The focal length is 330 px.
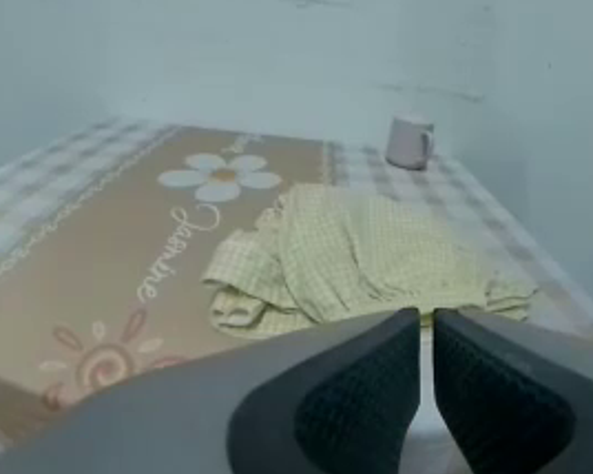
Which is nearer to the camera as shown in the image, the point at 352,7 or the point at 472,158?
the point at 352,7

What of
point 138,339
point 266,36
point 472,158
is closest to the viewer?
point 138,339

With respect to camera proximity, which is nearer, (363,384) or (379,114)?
(363,384)

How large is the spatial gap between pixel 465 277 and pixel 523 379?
265mm

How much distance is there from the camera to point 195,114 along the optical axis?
70.8cm

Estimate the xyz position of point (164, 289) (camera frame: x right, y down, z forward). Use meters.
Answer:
(-0.115, 0.047, 0.312)

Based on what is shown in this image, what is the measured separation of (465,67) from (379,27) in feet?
0.687

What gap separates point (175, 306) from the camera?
0.293 m

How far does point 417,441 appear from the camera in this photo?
0.203 meters

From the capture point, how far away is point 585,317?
0.819ft

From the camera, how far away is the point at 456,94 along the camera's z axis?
0.611 metres

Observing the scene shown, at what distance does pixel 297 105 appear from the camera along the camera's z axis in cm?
67.1

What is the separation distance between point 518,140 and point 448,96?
222 mm

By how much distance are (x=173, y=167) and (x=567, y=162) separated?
895 millimetres

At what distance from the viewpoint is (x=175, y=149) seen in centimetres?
60.2

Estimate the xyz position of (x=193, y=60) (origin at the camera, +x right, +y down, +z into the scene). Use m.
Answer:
(-0.231, -0.344, 0.650)

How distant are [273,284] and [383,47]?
0.541 metres

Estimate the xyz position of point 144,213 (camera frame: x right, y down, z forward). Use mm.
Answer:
(-181, -22, 415)

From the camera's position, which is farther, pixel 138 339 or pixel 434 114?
pixel 434 114

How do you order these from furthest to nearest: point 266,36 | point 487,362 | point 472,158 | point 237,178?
point 472,158
point 266,36
point 237,178
point 487,362

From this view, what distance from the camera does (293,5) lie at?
567mm

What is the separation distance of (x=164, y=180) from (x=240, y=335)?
0.305 m

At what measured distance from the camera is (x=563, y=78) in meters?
0.546
